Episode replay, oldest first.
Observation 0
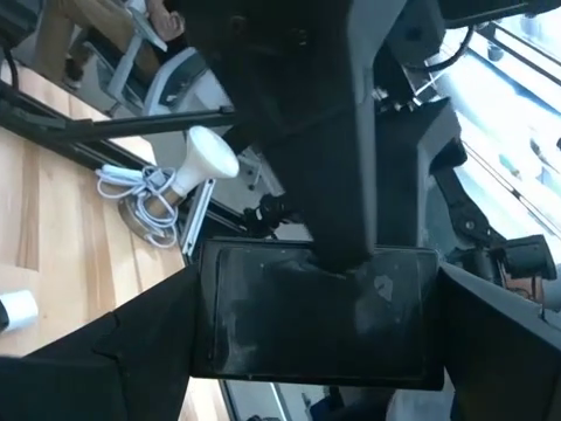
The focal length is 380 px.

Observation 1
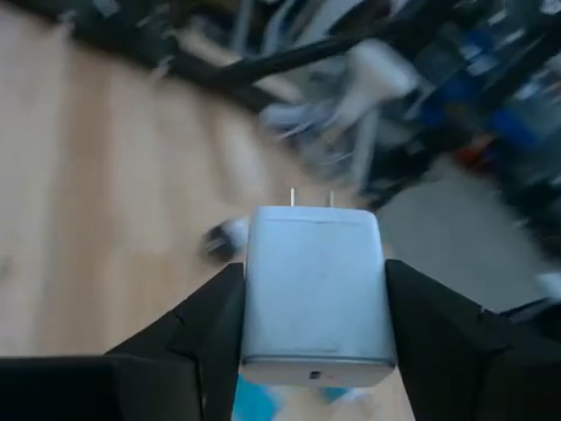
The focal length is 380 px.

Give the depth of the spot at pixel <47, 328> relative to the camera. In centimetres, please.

20.3 cm

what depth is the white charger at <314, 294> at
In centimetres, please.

9.5 cm

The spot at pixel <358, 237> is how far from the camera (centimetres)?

10.5 cm

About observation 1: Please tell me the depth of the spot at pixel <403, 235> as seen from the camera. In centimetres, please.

284.6 cm

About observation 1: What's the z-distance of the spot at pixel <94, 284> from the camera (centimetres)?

23.6 cm

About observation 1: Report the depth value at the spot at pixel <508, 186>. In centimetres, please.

528.3 cm

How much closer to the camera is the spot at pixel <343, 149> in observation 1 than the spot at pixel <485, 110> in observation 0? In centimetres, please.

404.8 cm

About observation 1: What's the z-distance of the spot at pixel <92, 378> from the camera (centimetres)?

3.5 cm

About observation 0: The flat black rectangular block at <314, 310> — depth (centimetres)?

9.4 cm

